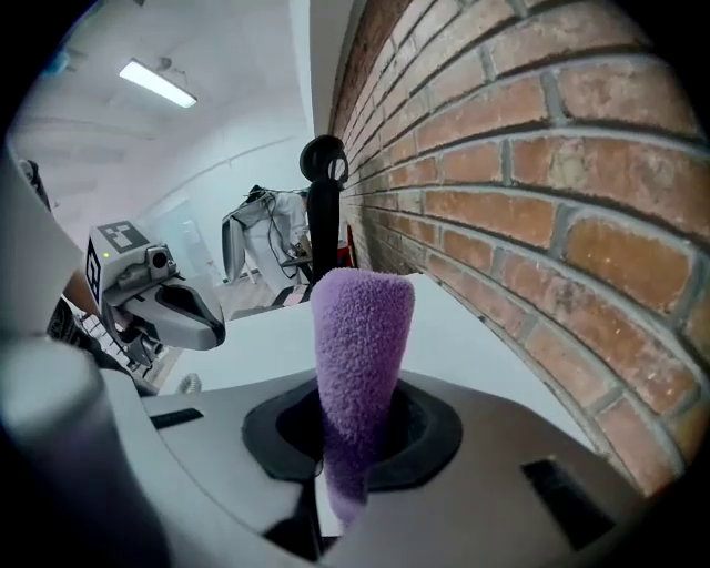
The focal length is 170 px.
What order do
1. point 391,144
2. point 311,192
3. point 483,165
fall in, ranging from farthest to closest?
point 311,192 → point 391,144 → point 483,165

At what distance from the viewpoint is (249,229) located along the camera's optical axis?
3.492ft

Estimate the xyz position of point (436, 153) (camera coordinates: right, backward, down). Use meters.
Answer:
(0.128, -0.213, -0.205)

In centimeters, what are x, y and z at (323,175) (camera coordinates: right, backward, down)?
(-11.6, -52.9, -37.7)

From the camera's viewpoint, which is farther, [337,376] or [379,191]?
[379,191]

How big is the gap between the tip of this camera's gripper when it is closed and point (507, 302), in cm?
20.7

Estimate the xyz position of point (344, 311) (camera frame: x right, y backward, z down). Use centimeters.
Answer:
(-0.5, -6.7, 1.2)

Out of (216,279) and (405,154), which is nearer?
(405,154)

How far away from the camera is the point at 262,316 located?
34.6 centimetres

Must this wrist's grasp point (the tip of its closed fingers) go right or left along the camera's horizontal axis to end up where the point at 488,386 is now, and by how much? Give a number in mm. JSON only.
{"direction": "right", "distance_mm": 153}

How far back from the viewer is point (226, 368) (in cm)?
22.6

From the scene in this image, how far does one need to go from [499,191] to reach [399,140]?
267 millimetres

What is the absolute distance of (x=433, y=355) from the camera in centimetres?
19.6

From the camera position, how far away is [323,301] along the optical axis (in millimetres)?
72

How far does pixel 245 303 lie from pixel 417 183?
8.270 ft

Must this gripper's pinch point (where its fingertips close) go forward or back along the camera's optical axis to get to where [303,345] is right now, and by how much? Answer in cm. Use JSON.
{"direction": "forward", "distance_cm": 14.9}

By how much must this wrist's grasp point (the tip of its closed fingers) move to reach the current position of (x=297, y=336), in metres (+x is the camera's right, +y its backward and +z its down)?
(-0.095, -0.169, 0.042)

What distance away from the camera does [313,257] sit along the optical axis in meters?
0.536

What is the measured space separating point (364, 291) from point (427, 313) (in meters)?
0.232

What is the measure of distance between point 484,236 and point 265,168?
3.192 m

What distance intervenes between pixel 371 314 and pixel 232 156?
351.1cm

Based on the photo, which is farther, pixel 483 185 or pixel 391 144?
pixel 391 144

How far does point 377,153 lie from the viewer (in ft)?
1.399

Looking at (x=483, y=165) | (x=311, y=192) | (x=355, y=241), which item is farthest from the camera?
(x=355, y=241)

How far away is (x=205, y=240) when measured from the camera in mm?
2494

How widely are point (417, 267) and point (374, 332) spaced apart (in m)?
0.372

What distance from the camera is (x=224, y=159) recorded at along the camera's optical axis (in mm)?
1981
